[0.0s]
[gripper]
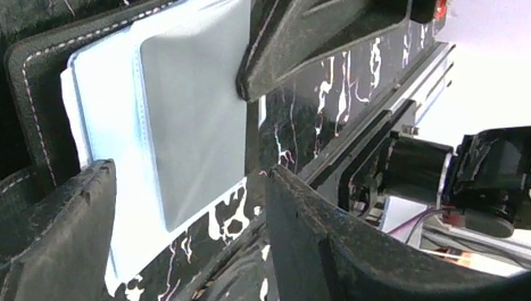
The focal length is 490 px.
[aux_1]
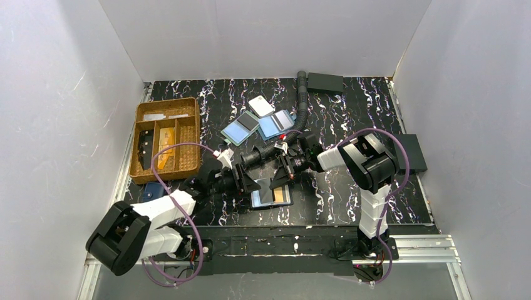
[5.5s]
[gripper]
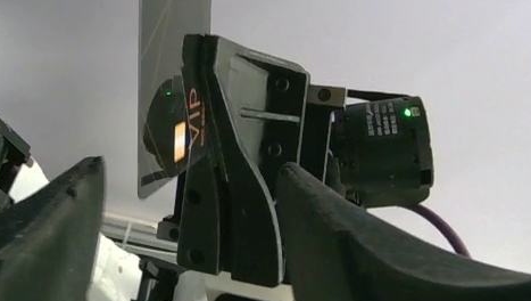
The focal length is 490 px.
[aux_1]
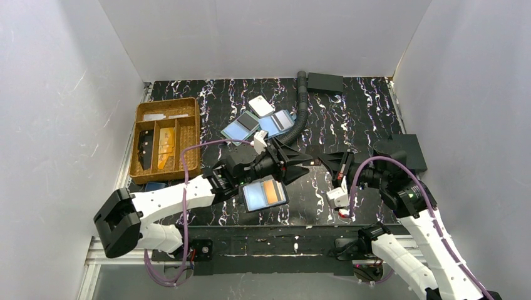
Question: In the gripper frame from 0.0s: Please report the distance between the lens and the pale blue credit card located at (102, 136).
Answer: ~14.2 cm

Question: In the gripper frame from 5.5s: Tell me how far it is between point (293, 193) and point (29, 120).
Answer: ~63.7 cm

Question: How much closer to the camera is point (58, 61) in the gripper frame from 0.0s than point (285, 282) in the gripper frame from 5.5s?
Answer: 9.9 cm

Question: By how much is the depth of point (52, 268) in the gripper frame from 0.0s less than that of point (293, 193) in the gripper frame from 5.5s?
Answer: 4.4 cm

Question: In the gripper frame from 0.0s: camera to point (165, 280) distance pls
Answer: ~24.6 cm

